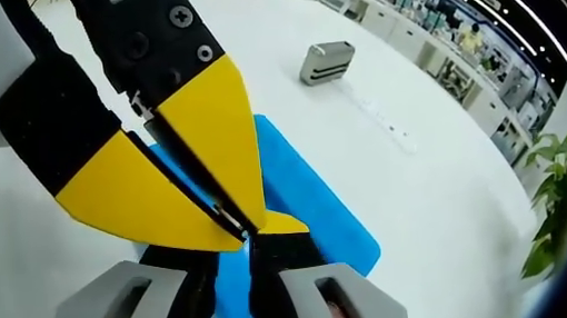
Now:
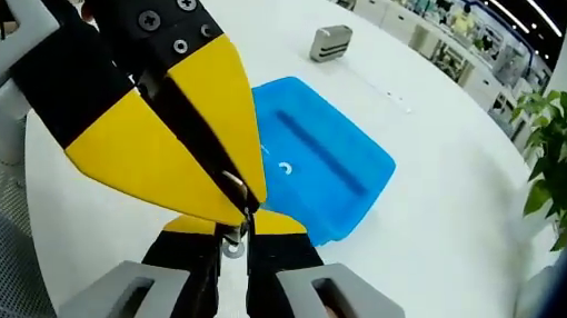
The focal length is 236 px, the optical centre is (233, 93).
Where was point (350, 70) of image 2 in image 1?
[346, 96]
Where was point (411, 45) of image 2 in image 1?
[418, 62]
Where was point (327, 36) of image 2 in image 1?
[322, 54]
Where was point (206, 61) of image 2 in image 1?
moved
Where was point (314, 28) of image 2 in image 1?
[307, 44]
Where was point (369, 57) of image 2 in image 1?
[372, 79]
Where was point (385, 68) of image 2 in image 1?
[388, 93]
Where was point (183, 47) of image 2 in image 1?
moved
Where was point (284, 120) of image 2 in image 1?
hidden
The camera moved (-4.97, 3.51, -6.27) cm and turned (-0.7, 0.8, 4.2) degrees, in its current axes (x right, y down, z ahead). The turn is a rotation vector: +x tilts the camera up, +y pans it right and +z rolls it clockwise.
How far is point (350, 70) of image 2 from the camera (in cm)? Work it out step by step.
Match in image 1: (346, 96)
Lens distortion: too large to triangulate
Estimated depth ≈ 46.1 cm
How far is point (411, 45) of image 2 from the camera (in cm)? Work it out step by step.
Match in image 1: (418, 62)
Lens distortion: too large to triangulate
Estimated depth ≈ 201.8 cm
